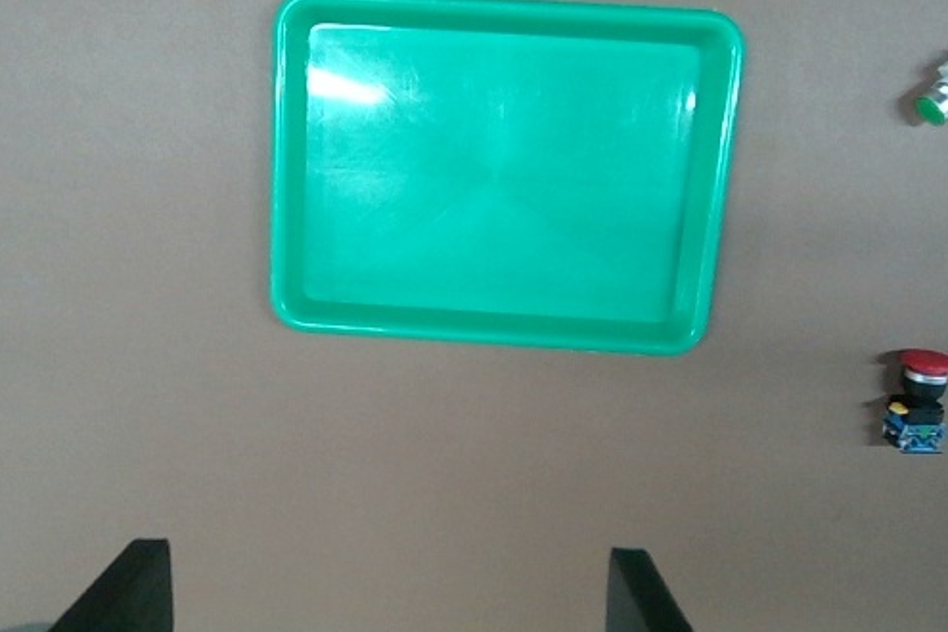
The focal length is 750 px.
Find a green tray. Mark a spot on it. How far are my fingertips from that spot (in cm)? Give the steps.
Where the fingertips would meet: at (390, 591), depth ≈ 16.4 cm
Green tray: at (500, 169), depth ≈ 57.2 cm
Forward = object depth - fingertip depth = 57.2 - 16.4 = 40.8 cm
Right of the fingertips ≈ 5.9 cm
Down from the fingertips ≈ -17.1 cm
Total distance = √(forward² + right² + down²) = √(40.8² + 5.9² + (-17.1)²) = 44.6 cm
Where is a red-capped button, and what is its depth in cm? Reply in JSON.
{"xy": [922, 361], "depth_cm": 58.0}
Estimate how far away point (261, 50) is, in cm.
55.7
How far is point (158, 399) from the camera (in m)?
0.622
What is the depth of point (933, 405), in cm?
57.8
